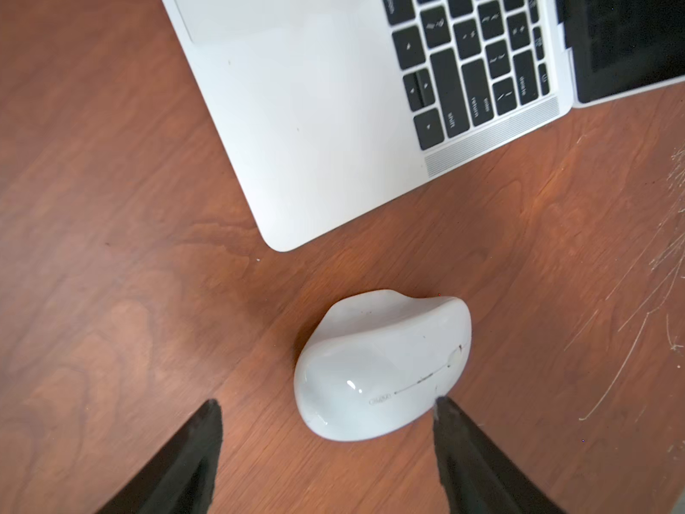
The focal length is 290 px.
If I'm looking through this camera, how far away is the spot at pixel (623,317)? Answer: 10.6 inches.
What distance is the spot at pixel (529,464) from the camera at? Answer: 9.6 inches.
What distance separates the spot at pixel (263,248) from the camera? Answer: 5.5 inches.
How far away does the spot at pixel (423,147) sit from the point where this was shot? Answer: 6.3 inches.
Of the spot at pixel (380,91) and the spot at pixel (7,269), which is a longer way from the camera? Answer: The spot at pixel (380,91).
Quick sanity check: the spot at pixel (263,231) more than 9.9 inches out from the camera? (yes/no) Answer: No.
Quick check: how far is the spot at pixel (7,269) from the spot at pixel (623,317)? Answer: 16.4 inches.
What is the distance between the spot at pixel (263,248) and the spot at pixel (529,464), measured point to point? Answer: 10.7 inches.
